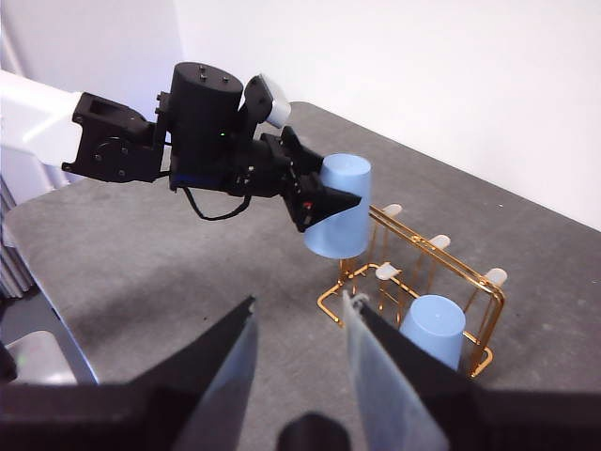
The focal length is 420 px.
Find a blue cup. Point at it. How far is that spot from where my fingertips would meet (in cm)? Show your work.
Where the fingertips would meet: at (311, 325), depth ≈ 12.3 cm
Blue cup: at (433, 324), depth ≈ 43.3 cm
Forward = object depth - fingertip depth = 43.3 - 12.3 = 31.0 cm
Right of the fingertips ≈ 12.7 cm
Down from the fingertips ≈ 7.3 cm
Distance = √(forward² + right² + down²) = √(31.0² + 12.7² + 7.3²) = 34.3 cm
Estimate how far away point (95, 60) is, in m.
1.296
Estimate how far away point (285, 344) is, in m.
0.585
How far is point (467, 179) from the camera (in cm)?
88.6
